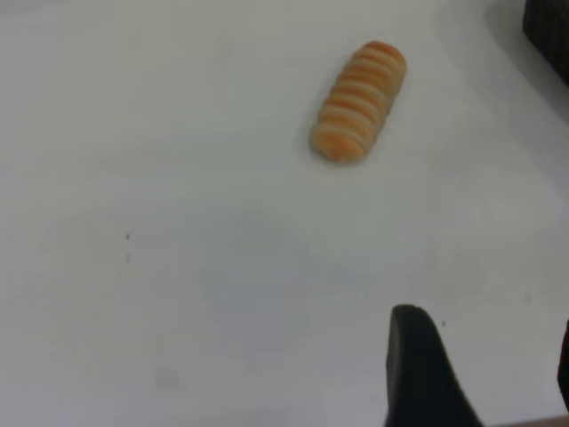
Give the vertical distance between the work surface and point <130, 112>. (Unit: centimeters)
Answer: about 0.0 cm
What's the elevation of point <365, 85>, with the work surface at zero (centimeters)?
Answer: about 3.9 cm
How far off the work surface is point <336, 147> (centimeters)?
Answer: about 2.5 cm
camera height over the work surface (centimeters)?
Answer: about 46.9 cm
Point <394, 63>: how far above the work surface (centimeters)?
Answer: about 3.8 cm
